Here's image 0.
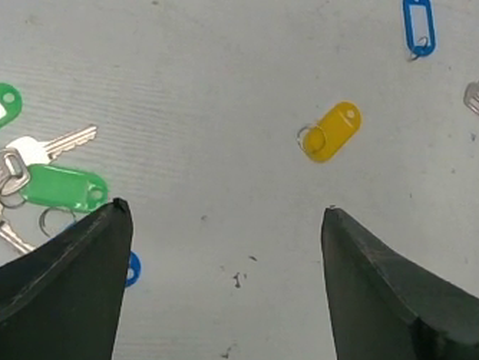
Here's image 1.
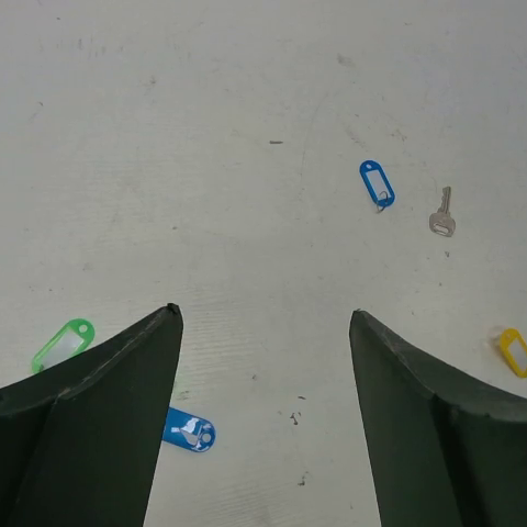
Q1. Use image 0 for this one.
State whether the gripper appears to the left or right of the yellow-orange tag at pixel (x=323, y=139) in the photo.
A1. left

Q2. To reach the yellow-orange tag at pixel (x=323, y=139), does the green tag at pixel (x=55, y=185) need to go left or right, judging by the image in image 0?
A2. right

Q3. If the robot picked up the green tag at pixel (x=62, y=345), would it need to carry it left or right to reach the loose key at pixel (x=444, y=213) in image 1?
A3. right

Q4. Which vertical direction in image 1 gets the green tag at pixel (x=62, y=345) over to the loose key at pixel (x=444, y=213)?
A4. up

